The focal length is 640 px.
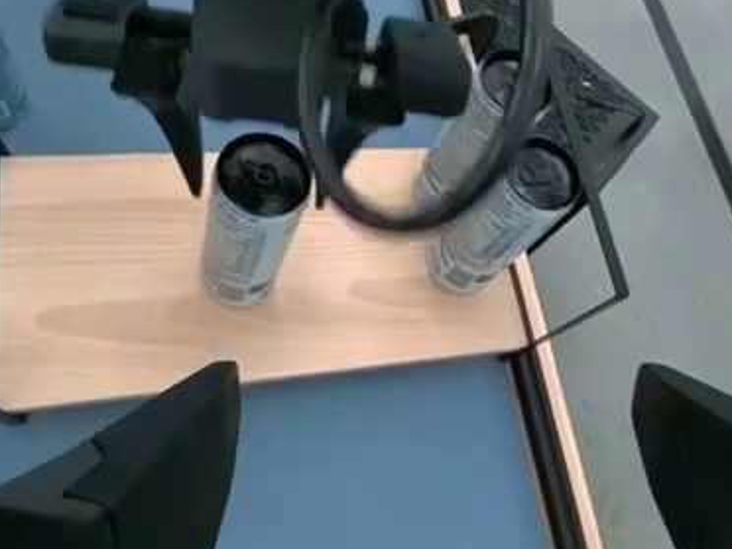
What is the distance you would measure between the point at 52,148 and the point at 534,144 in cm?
39.9

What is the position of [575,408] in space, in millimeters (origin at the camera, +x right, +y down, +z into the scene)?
(493, 314, 1475)

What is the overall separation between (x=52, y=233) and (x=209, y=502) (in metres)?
0.446

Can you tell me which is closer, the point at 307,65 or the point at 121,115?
the point at 307,65

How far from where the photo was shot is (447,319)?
527 millimetres

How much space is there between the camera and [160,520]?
7.3cm

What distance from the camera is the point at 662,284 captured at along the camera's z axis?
168.4 cm

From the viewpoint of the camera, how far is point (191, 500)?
3.22 inches

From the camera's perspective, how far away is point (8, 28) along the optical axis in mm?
577

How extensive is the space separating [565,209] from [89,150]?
0.399 metres

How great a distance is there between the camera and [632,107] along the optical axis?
1.109 metres

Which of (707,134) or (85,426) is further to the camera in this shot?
(707,134)

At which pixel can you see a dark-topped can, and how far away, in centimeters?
(250, 223), 37.2 centimeters

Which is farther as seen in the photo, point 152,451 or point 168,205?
point 168,205

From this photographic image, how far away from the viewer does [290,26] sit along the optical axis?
25.4cm

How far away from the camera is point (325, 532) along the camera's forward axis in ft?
1.512

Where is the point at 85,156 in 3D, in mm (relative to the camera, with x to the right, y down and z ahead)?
(-220, -93, 505)

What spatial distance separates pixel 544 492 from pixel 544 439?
0.139ft
